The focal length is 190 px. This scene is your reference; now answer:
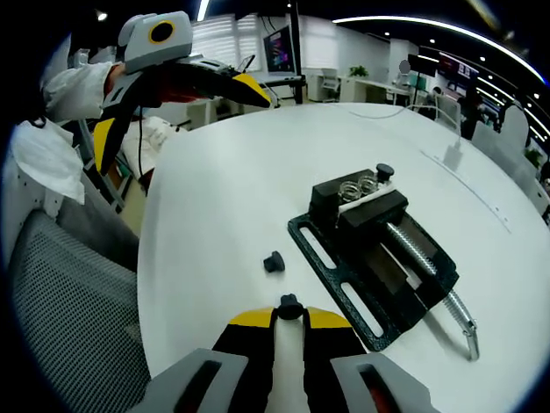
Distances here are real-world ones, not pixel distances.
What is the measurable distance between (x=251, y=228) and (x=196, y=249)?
0.064 metres

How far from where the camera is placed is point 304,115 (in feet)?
1.655

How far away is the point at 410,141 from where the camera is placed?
37.0cm

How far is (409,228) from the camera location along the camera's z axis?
14.3 cm

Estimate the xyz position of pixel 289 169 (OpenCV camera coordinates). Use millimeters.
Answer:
(22, -57, 278)

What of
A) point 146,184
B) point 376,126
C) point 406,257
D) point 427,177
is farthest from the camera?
point 146,184

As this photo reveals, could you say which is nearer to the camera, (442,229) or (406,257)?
(406,257)

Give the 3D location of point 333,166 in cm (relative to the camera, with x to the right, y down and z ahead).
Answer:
(9.1, -6.3, 27.7)

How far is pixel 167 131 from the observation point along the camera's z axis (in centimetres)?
74.7

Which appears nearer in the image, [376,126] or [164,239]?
[164,239]

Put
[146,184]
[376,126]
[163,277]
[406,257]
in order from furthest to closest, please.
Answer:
[146,184] → [376,126] → [163,277] → [406,257]

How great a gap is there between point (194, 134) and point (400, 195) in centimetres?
52.4

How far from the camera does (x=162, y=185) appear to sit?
11.23 inches

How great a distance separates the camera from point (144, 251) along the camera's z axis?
182mm

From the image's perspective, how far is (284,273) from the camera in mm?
155

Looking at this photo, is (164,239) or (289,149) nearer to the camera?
(164,239)

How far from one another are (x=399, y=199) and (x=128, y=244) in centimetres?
39.6

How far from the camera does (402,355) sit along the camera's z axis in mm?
84

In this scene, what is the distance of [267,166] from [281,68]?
699 millimetres

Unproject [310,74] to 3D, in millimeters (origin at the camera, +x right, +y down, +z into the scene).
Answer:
(819, -3358, 3792)

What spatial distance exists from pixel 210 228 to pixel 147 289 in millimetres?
100

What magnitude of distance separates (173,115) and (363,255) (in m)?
4.394

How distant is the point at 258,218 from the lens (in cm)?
20.8
